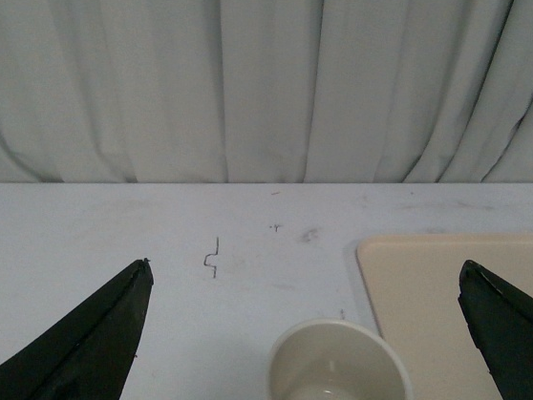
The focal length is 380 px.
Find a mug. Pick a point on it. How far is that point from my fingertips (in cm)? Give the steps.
Where the fingertips would meet: at (296, 256), depth ≈ 10.2 cm
Mug: at (326, 359), depth ≈ 30.3 cm
Forward = object depth - fingertip depth = 30.3 - 10.2 = 20.1 cm
Right of the fingertips ≈ 4.1 cm
Down from the fingertips ≈ 12.5 cm
Straight-line distance = √(forward² + right² + down²) = √(20.1² + 4.1² + 12.5²) = 24.0 cm
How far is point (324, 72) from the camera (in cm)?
48.4
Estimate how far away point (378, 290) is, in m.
0.423
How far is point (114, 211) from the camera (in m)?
0.553
